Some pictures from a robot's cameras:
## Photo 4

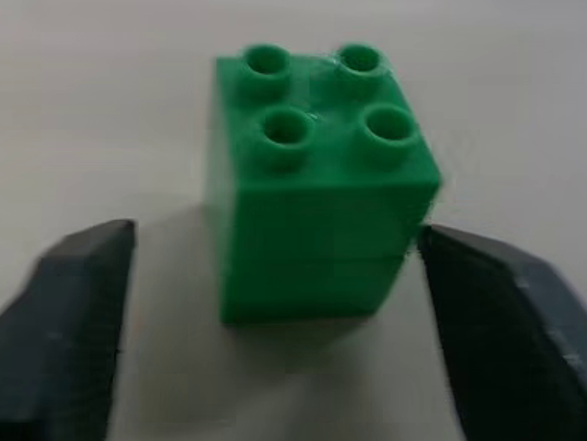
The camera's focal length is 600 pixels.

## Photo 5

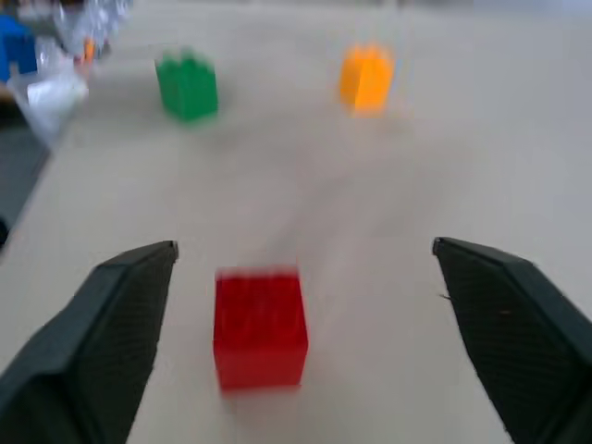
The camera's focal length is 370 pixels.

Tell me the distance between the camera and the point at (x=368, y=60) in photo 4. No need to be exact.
103 mm.
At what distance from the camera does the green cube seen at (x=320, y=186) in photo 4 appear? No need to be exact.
86 mm.
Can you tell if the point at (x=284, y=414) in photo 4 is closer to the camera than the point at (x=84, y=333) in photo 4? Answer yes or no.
No.
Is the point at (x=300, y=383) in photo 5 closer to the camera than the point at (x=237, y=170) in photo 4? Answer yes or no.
No.
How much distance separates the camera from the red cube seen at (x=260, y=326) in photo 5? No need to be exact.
122 mm.
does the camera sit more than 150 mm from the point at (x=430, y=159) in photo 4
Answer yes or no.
No.
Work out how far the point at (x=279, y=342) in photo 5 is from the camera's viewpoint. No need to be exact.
118 mm.
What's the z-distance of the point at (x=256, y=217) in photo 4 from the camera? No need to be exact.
89 mm.
